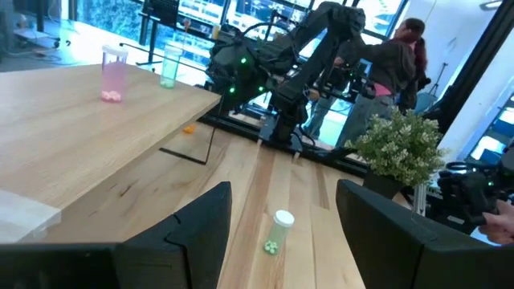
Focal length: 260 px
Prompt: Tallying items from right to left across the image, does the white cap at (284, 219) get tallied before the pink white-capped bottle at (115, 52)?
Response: yes

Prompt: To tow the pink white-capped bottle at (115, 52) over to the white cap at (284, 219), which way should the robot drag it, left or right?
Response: right

